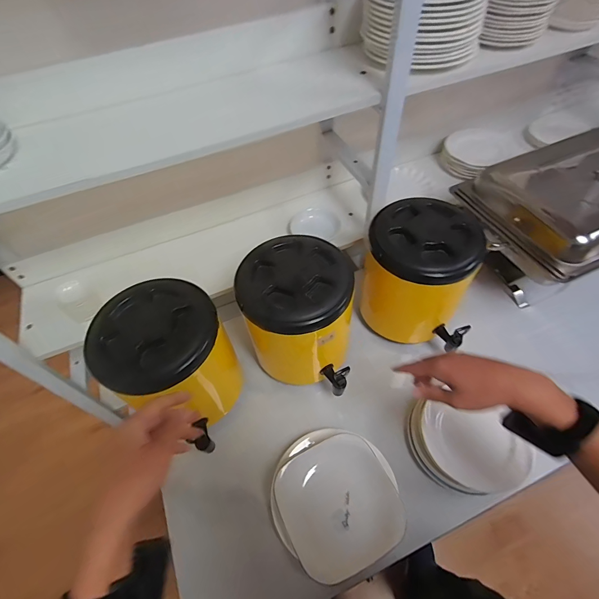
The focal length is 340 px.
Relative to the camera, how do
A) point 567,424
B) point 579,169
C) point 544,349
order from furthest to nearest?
point 579,169 → point 544,349 → point 567,424

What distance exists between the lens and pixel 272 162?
1179mm

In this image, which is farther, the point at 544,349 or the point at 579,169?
the point at 579,169

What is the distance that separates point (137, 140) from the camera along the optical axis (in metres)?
0.814

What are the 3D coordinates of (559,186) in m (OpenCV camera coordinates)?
(0.932, -0.406, 1.233)

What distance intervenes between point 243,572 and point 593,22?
129.8cm

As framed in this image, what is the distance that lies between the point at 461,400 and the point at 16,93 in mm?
917

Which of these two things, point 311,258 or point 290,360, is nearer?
point 311,258

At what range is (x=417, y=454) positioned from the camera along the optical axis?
0.679m

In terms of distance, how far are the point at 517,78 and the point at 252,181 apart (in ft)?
3.175

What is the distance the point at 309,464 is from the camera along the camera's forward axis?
0.643 metres

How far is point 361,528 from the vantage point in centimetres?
59.3

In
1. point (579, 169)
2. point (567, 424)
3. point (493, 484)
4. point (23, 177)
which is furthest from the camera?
point (579, 169)

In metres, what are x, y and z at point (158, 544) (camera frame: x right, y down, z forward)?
(-0.150, 0.261, 0.366)

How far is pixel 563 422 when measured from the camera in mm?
356

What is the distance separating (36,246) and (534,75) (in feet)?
5.493

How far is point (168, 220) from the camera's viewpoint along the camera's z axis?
4.007ft

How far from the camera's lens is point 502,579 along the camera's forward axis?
3.920ft

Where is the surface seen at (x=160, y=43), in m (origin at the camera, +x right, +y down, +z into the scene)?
(-0.292, -0.536, 0.721)

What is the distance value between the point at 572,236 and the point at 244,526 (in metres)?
0.866

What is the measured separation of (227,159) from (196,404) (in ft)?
2.777

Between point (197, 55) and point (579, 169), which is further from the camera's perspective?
point (579, 169)

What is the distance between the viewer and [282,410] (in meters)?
0.799
